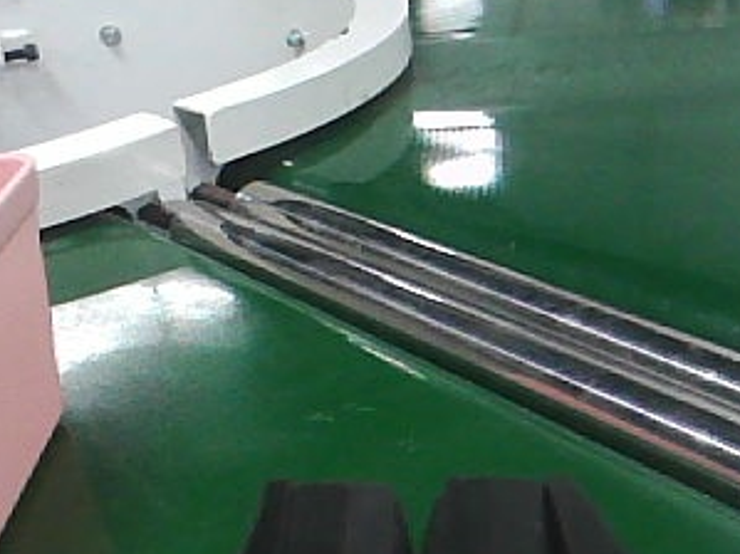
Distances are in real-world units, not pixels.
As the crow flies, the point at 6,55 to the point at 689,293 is 76.8 cm.
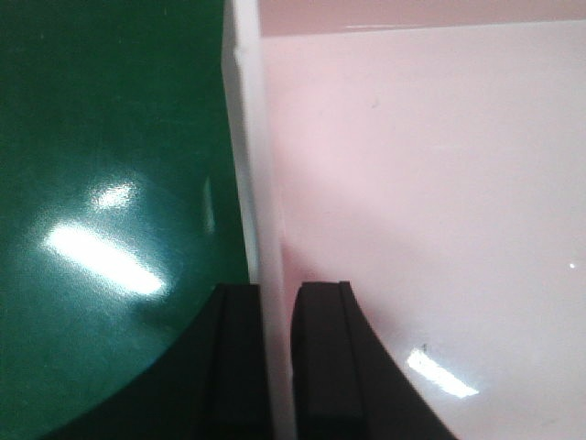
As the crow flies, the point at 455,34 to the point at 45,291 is 24.0 cm.
